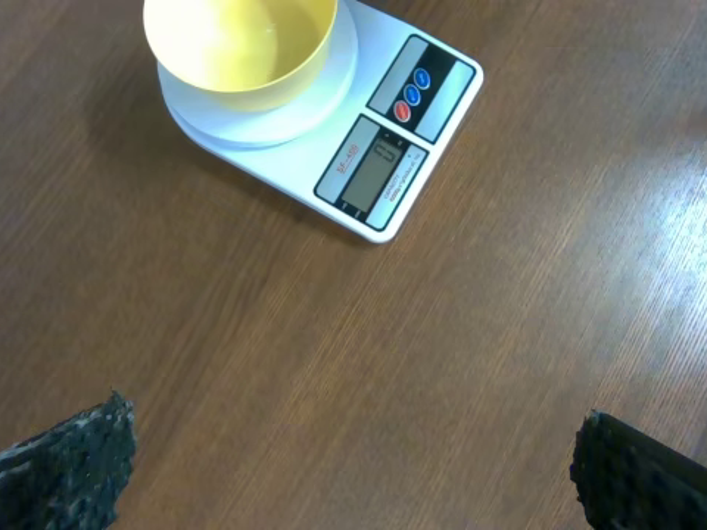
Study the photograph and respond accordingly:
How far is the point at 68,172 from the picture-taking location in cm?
37.0

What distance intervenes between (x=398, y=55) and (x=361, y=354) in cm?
21.4

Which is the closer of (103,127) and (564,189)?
(564,189)

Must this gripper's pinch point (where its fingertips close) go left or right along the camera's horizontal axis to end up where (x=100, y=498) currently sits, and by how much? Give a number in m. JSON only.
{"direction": "left", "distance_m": 0.046}

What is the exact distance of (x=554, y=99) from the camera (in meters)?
0.35

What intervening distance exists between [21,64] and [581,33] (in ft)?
1.48

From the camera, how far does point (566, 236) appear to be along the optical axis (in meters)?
0.33

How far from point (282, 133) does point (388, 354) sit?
16.5 cm

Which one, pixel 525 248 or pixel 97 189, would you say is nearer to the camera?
pixel 525 248

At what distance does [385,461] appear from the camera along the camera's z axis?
30.8cm

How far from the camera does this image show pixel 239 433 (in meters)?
0.32

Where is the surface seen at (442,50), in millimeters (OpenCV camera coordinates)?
(65, -155, 344)

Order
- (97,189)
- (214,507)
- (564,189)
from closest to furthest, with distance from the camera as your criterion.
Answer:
(214,507), (564,189), (97,189)

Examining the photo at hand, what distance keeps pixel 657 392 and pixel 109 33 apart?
1.614 ft

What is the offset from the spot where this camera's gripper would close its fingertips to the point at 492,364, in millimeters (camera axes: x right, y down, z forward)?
(92, 32, 221)

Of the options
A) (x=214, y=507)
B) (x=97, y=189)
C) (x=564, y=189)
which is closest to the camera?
(x=214, y=507)

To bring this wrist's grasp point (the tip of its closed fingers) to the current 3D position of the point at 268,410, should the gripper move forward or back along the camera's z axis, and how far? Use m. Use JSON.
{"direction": "forward", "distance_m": 0.226}

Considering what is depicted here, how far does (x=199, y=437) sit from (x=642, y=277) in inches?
12.54

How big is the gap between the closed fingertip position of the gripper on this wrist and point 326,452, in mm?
235

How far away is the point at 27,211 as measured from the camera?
0.37 metres

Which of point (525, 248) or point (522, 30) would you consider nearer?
point (525, 248)

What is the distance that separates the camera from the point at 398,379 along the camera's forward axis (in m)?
0.32

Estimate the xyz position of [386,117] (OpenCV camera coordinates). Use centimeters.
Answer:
(2.3, -10.4, 33.6)

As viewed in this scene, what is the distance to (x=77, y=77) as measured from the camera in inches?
15.28

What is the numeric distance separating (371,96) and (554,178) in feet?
0.47

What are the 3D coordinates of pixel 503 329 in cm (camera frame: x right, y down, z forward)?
(10.1, 4.3, 32.0)

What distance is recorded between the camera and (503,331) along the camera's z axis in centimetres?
32.0
